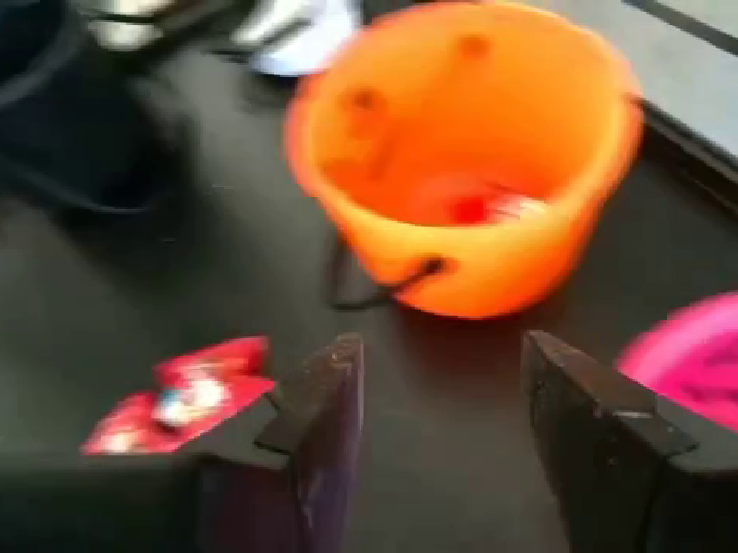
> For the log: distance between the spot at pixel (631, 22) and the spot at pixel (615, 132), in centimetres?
181.2
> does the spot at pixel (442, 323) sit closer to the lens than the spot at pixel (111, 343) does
Yes
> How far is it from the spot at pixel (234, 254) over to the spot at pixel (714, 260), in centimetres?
35.4
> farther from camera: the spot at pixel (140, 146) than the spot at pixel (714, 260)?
Yes
